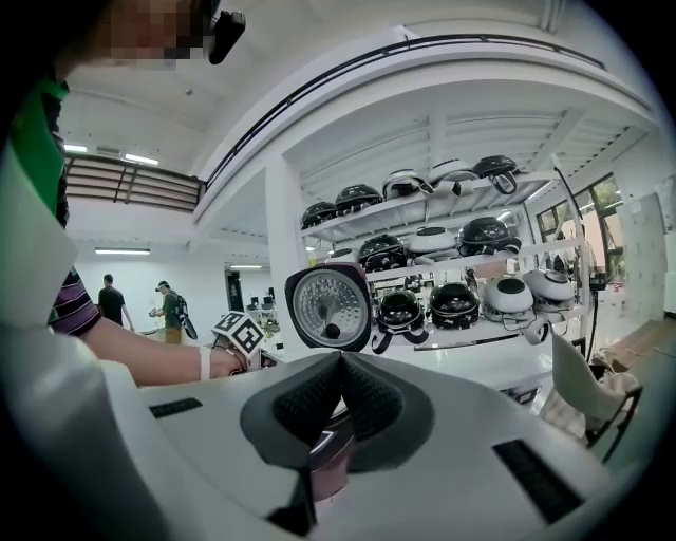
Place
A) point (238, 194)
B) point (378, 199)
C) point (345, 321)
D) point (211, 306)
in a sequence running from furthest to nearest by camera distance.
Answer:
point (211, 306) → point (238, 194) → point (378, 199) → point (345, 321)

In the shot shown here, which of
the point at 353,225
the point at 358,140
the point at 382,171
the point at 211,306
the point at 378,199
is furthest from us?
the point at 211,306

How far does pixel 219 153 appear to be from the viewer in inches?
126.57

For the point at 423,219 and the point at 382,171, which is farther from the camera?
the point at 382,171

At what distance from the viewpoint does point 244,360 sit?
259 millimetres

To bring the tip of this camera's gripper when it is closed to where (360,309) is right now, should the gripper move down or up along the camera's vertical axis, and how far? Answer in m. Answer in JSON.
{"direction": "down", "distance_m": 0.037}

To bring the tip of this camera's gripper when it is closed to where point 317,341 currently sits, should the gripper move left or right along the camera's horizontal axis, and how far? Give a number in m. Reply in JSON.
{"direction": "left", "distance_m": 0.073}

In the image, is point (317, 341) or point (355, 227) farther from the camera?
point (355, 227)

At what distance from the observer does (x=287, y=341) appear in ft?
4.091

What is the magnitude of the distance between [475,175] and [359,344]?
3.558ft

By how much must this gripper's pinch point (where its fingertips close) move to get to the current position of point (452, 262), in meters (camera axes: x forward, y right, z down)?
(0.675, 0.613, -0.126)

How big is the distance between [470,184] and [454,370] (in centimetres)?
126.4

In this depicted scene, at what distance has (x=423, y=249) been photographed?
0.859 m

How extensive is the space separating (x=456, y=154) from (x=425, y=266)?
215.0 cm

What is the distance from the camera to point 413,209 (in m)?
1.067

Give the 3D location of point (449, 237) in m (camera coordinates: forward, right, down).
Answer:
(0.829, 0.629, -0.227)

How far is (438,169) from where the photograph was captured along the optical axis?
2.610ft

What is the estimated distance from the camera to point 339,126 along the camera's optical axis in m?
1.024

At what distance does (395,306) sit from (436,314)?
0.936 feet

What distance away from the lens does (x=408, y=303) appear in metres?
1.055

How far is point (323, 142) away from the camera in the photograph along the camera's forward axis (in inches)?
46.34

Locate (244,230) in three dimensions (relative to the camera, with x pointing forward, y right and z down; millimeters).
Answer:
(3275, -2259, -1032)

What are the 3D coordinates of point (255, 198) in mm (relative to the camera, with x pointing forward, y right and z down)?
(1880, -1183, -1048)

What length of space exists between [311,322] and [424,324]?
0.863m

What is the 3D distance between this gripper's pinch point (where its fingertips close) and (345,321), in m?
0.354

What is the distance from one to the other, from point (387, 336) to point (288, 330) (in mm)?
771

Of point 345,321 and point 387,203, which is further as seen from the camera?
point 387,203
